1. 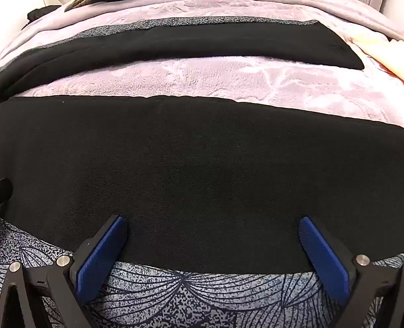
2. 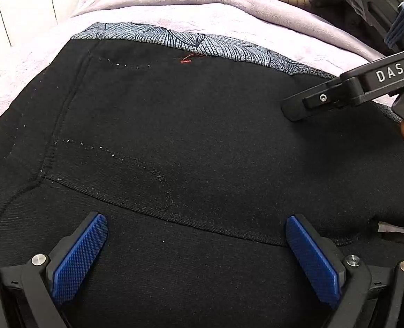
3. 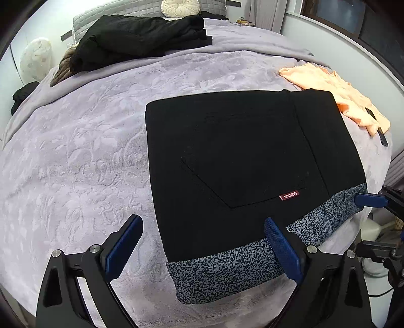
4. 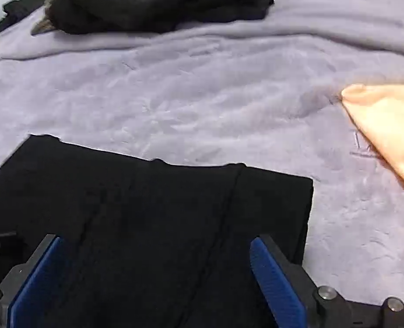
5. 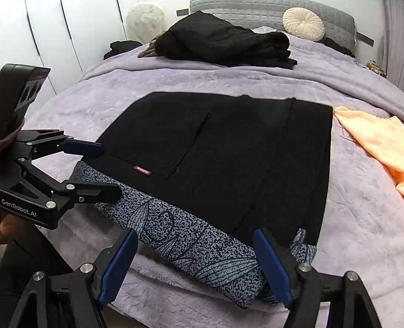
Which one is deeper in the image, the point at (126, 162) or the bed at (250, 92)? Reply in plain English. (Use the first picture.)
Of the bed at (250, 92) and the point at (126, 162), the one farther from the camera is the bed at (250, 92).
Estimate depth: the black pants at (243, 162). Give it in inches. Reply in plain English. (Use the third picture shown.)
Measured from the camera, the black pants at (243, 162) are 5.4in away.
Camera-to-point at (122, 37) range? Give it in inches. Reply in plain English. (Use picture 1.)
The camera is separated from the point at (122, 37) by 8.3in.
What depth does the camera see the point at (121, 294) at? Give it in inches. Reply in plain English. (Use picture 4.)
The point at (121, 294) is at a depth of 5.8in.
